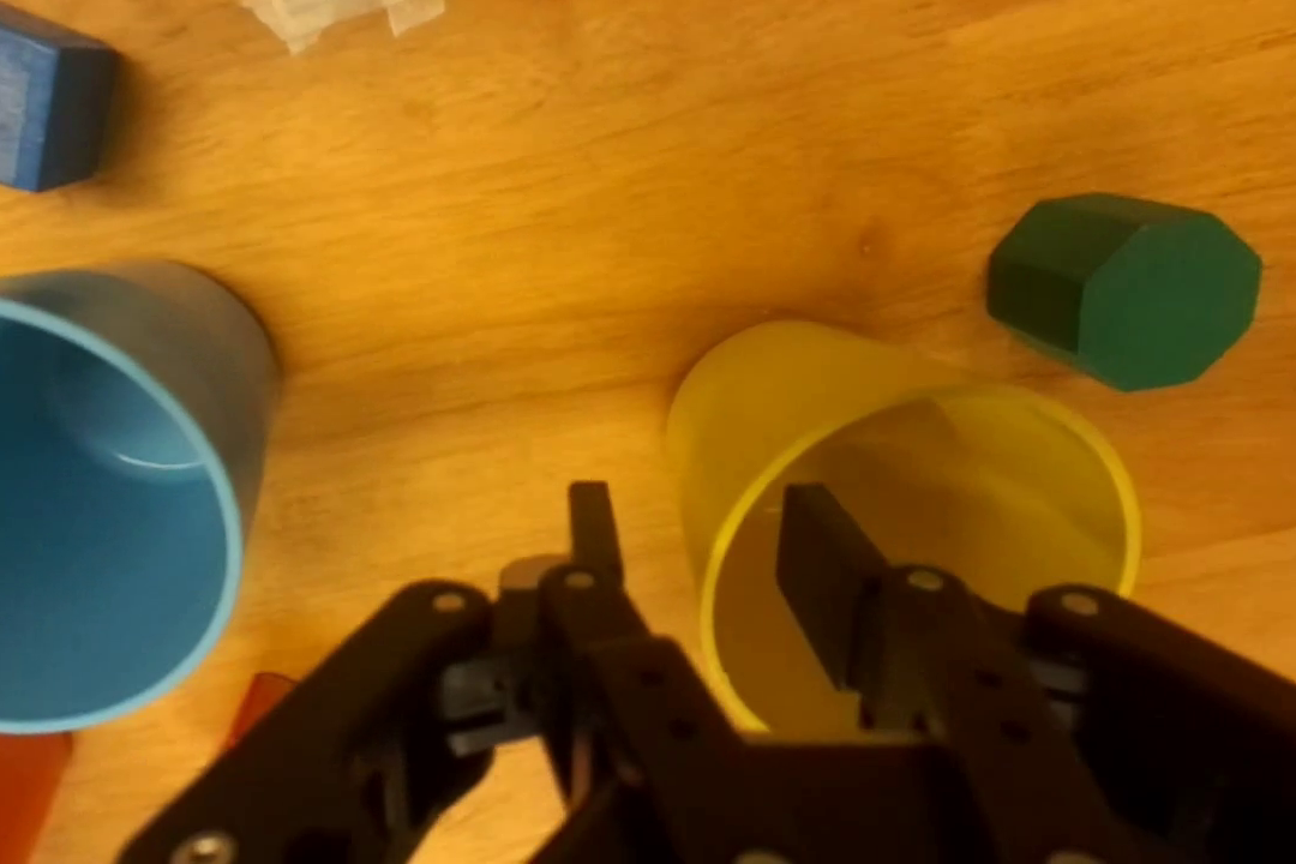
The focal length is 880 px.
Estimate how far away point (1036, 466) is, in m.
0.164
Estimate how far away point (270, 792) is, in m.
0.085
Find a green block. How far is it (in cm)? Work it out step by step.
Position in the image: (1163, 300)
Endpoints: (1103, 383), (1140, 198)
Size in pixels = sqrt((1140 - 1103)^2 + (383 - 198)^2) = 189 px
Actual size: about 4.1 cm
Depth = focal length * actual size / size in pixels = 880 * 4.1 / 189 = 19.1 cm
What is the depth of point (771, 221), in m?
0.215
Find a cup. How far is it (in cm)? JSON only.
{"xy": [766, 383], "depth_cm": 17.8}
